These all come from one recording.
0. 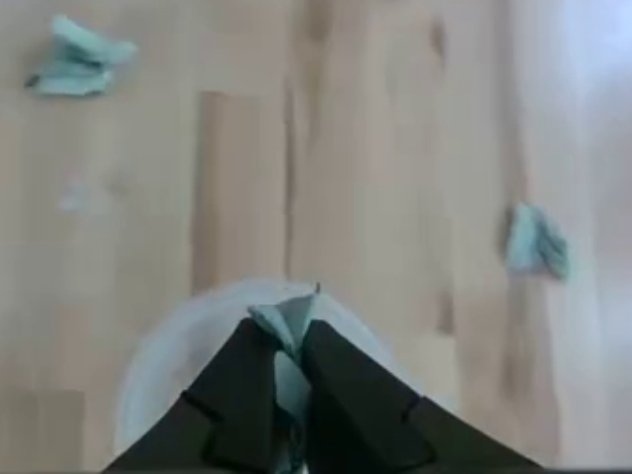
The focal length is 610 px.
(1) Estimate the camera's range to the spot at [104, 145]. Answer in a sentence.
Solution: The spot at [104, 145] is at a depth of 10.2 inches.
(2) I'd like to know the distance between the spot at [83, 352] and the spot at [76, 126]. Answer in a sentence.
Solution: The spot at [83, 352] and the spot at [76, 126] sit about 3.8 inches from each other.
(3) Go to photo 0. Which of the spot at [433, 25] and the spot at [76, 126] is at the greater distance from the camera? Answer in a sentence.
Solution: Between the spot at [433, 25] and the spot at [76, 126], the object deeper in the scene is the spot at [433, 25].
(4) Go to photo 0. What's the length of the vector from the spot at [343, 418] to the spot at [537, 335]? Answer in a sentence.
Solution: The Euclidean distance from the spot at [343, 418] to the spot at [537, 335] measures 10.8 inches.
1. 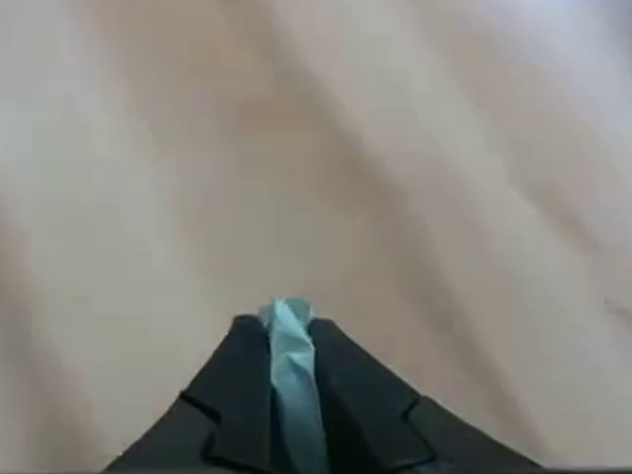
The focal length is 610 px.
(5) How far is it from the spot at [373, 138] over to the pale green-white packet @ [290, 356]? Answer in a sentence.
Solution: Taking depth into account, the spot at [373, 138] and the pale green-white packet @ [290, 356] are 4.0 inches apart.
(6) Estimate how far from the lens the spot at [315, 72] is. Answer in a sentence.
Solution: The spot at [315, 72] lies at roughly 7.3 inches from the camera.
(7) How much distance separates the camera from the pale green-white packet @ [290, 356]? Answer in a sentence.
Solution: The pale green-white packet @ [290, 356] appears at a camera distance of 3.6 inches.
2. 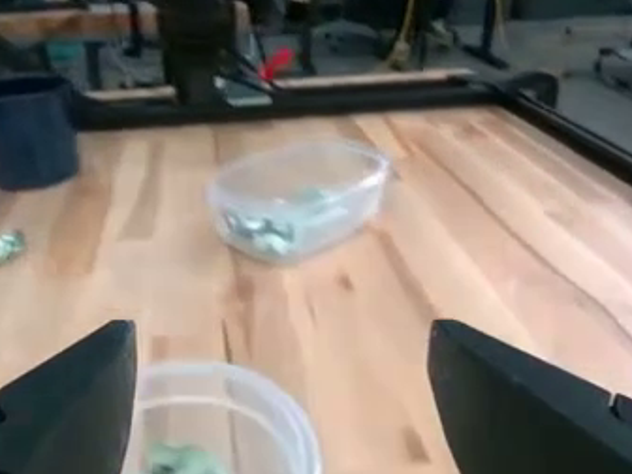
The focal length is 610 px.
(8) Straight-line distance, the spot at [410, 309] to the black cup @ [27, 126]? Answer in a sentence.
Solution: A string stretched from the spot at [410, 309] to the black cup @ [27, 126] would measure 14.4 inches.
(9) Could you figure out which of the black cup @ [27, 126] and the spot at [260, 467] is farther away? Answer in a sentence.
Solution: Of the two, the black cup @ [27, 126] and the spot at [260, 467], the farther is the black cup @ [27, 126].
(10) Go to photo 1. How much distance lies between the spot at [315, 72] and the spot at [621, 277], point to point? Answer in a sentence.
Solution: The vector from the spot at [315, 72] to the spot at [621, 277] has a length of 4.0 inches.
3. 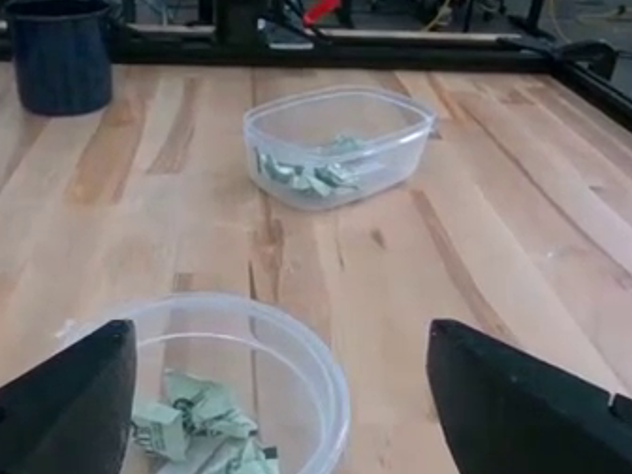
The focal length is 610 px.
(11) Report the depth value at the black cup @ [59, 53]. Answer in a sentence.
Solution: In this image, the depth of the black cup @ [59, 53] is roughly 19.9 inches.
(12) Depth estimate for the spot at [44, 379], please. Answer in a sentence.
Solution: As far as I can tell, the spot at [44, 379] is 3.0 inches from the camera.
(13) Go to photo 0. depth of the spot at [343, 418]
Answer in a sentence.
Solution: The depth of the spot at [343, 418] is 3.0 inches.
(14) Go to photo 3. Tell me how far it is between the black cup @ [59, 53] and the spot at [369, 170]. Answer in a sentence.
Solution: From the black cup @ [59, 53] to the spot at [369, 170] it is 11.4 inches.
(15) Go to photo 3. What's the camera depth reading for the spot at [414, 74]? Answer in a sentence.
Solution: The spot at [414, 74] appears at a camera distance of 28.4 inches.
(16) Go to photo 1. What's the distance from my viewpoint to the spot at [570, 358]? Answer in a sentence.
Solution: The camera is separated from the spot at [570, 358] by 6.4 inches.
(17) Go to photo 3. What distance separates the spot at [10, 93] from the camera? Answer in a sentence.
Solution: Measured from the camera, the spot at [10, 93] is 22.7 inches away.
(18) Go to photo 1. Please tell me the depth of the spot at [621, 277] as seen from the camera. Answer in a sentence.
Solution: Relative to the camera, the spot at [621, 277] sits at a depth of 6.7 inches.
